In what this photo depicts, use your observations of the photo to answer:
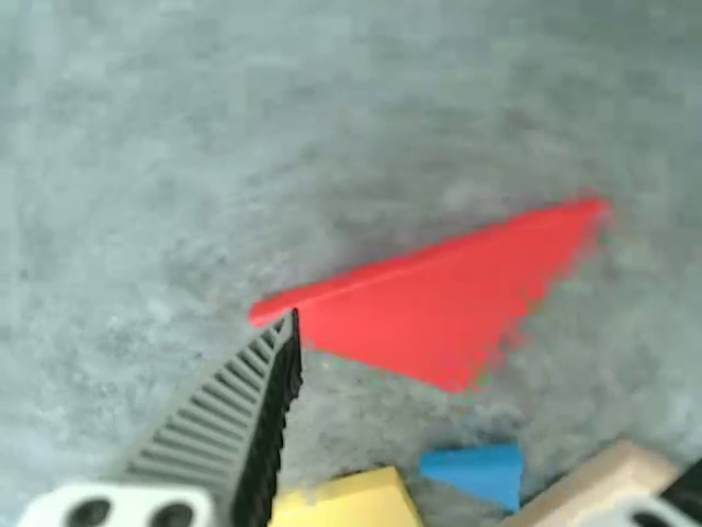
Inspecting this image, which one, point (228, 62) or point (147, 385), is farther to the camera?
point (147, 385)

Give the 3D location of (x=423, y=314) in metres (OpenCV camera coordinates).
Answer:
(0.024, 0.016, 0.141)

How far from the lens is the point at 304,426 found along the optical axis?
6.51 inches

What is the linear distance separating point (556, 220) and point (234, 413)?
0.293 ft

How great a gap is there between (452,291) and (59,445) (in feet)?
0.49

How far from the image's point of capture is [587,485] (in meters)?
0.17

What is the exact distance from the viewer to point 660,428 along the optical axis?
0.524 ft

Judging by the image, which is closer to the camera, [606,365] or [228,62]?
[228,62]

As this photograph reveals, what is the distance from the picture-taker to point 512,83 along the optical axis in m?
0.12

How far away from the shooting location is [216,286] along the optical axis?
5.45 inches

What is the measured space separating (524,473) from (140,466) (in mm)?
145

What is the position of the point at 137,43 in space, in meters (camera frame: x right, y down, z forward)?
(-0.043, -0.045, 0.106)

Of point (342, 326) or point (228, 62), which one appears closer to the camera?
point (228, 62)

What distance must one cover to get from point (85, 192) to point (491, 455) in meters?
0.15

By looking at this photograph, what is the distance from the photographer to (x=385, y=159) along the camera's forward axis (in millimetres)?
125

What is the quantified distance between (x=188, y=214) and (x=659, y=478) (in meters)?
0.17

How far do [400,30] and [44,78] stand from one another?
7.9 cm

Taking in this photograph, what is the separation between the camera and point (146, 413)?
0.543ft

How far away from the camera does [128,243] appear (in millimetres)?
131

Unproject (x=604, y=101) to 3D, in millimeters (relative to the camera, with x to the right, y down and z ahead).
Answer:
(64, -38, 121)

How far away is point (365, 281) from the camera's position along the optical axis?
0.14 metres
